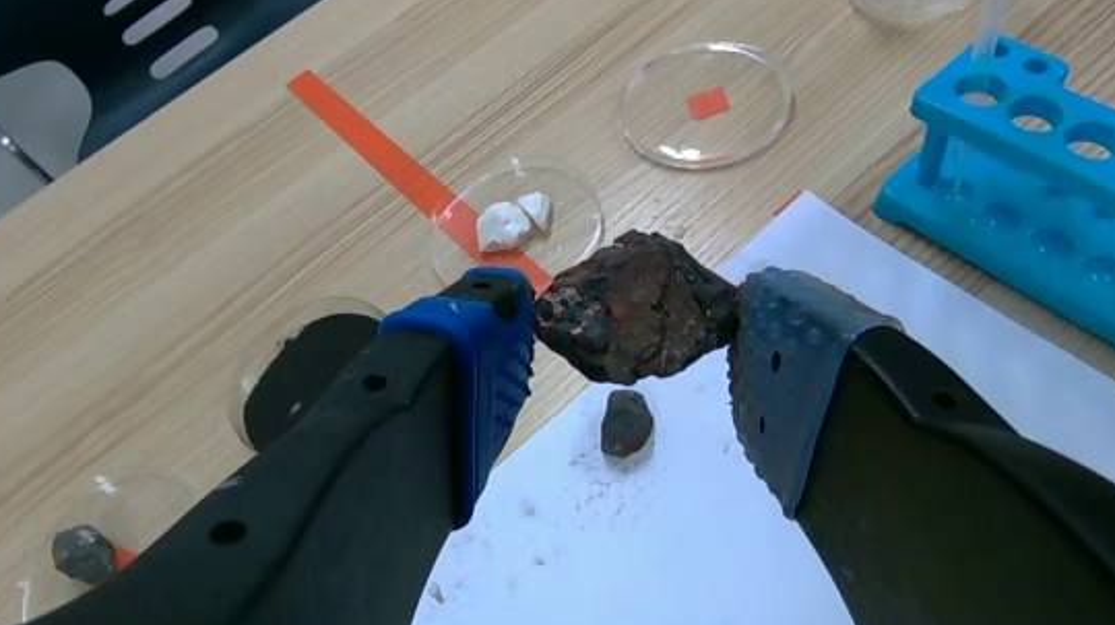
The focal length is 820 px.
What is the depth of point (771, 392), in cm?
13.1
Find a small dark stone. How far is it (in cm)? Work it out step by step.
Pixel: (624, 423)
Endpoints: (601, 423), (653, 423)
Size in the image = 653 - 601 = 52 px
True size: about 2.2 cm
Depth = focal length * true size / size in the image = 820 * 2.2 / 52 = 34.7 cm
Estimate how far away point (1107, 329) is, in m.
0.317
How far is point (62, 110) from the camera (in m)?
1.071
